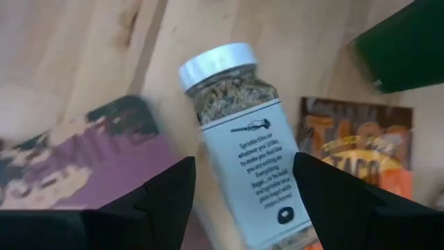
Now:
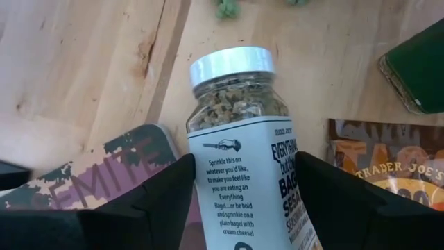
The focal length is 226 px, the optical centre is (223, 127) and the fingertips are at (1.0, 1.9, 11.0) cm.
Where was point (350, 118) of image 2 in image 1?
[322, 95]
